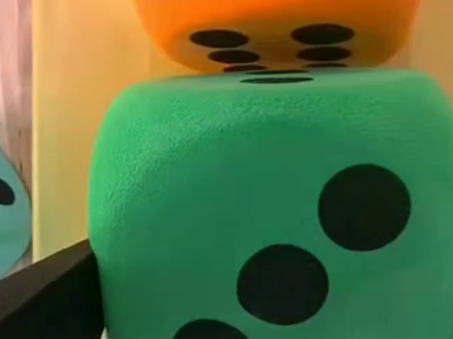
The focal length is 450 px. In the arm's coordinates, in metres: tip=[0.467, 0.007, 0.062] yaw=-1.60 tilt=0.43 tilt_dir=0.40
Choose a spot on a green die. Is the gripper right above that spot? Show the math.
Green die: pixel (283, 228)
Spot straight below the gripper: (279, 247)
Error right in the picture ~ 0.004 m
Error up in the picture ~ 0.007 m
Picture right, in the arm's axes = (cos(yaw), sin(yaw)) = (cos(-1.60), sin(-1.60)) = (-0.029, -1.000)
Picture up, in the arm's axes = (-sin(yaw), cos(yaw)) = (1.000, -0.029)
Move = error right * picture right + error up * picture up = 0.004 * (-0.029, -1.000) + 0.007 * (1.000, -0.029) = (0.007, -0.004) m
Target = tip + move = (0.467, 0.007) + (0.007, -0.004) = (0.474, 0.003) m
Distance to move = sqrt(0.007**2 + (-0.004)**2) = 0.008 m
Lined up (within 0.02 m)? 0.008 < 0.02, so yes
